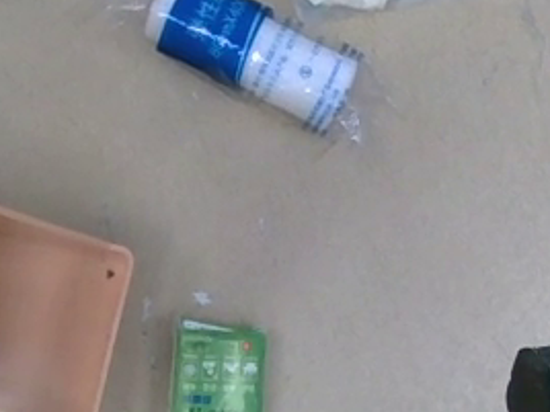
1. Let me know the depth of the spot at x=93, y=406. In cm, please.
about 30.3 centimetres
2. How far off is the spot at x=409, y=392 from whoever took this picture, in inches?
about 14.0 inches
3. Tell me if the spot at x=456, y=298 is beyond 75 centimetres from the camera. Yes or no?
no
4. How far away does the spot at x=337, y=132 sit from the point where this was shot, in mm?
about 365 millimetres
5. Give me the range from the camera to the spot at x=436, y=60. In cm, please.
about 37.7 centimetres
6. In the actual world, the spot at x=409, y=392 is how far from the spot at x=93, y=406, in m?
about 0.128 metres
